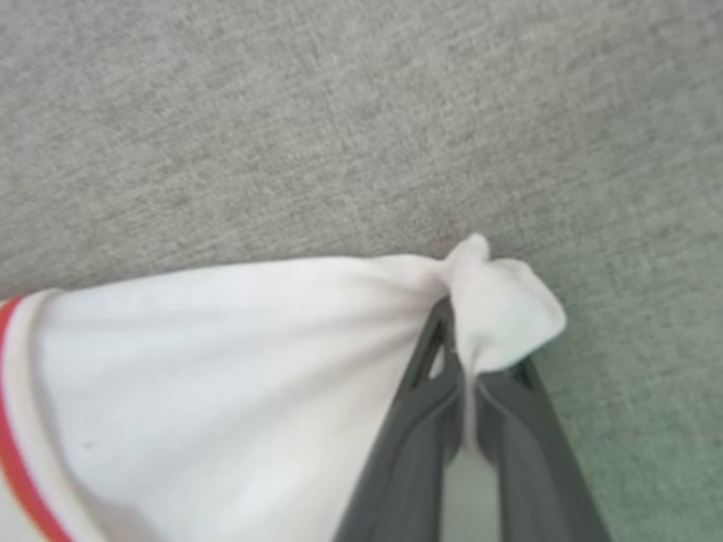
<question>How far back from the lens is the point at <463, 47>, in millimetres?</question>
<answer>Approximately 88 mm.</answer>
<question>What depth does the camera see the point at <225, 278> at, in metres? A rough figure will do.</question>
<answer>It's 0.10 m away.</answer>
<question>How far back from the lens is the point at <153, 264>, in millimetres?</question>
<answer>It's roughly 110 mm from the lens.</answer>
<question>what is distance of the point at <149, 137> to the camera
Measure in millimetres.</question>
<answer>About 109 mm from the camera.</answer>
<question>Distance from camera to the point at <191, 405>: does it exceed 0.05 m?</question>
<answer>yes</answer>
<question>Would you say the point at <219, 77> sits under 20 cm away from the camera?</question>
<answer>yes</answer>
